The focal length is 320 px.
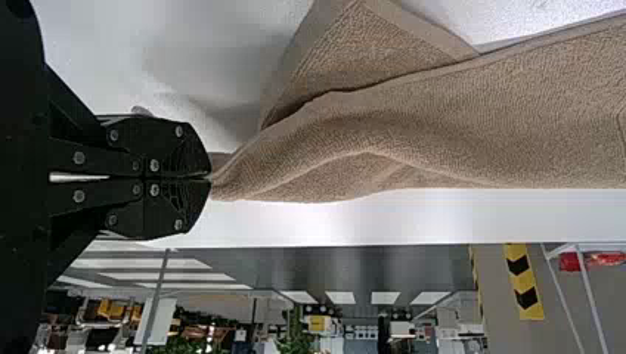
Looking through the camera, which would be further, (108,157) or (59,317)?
(59,317)

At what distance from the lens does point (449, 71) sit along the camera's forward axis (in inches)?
7.80

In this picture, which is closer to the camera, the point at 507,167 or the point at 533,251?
the point at 507,167

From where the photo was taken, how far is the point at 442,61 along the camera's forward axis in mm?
191

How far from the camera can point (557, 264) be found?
72.37 inches

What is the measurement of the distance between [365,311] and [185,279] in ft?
18.81

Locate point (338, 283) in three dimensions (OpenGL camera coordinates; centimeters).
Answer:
(36.3, -187.7, -554.4)

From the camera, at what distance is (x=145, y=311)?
261.42 inches

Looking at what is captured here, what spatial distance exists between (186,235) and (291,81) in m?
0.41

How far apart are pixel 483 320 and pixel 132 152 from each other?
9.599ft

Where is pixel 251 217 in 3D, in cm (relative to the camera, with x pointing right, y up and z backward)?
(-9.1, -5.8, -44.3)

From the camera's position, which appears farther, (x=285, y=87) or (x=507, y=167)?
(x=507, y=167)

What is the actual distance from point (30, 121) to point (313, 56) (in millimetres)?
133

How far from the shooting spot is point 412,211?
0.41m

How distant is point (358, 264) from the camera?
4249 millimetres

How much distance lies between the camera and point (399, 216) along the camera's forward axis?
1.399ft

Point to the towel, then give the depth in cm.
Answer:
(443, 126), 22.9 cm

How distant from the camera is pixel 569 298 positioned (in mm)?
1796
